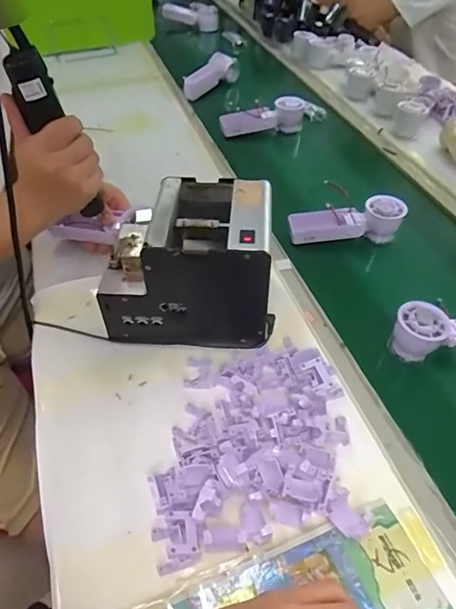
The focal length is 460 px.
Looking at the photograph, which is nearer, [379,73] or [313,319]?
[313,319]

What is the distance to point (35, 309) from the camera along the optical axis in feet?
1.927

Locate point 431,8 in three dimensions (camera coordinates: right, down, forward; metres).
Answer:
(0.563, -0.820, 1.276)

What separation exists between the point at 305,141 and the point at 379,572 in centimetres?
84.7

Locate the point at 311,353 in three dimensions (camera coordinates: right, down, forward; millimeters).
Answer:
(89, 52, 492)

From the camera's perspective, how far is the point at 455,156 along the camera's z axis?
817 mm

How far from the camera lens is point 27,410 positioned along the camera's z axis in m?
0.683

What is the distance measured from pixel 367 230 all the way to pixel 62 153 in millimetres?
429

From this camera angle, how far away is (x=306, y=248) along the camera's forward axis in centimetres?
68.5

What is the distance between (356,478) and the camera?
1.391ft

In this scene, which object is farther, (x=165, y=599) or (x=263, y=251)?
(x=263, y=251)

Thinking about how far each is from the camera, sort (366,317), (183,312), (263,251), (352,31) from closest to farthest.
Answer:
1. (263,251)
2. (183,312)
3. (366,317)
4. (352,31)

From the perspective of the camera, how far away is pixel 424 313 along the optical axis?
522mm

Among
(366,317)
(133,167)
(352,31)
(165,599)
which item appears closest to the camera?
(165,599)

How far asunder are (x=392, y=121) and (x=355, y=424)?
0.697m

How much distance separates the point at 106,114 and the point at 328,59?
54.3 centimetres

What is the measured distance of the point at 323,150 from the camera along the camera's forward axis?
1.016m

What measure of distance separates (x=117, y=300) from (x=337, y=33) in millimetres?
1061

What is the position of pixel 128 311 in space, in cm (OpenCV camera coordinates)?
(-10.7, 0.7, 50.0)

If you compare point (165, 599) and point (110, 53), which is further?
point (110, 53)

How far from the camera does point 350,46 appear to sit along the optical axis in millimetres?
1154

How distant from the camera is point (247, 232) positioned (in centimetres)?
44.6

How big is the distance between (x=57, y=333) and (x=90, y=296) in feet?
0.219
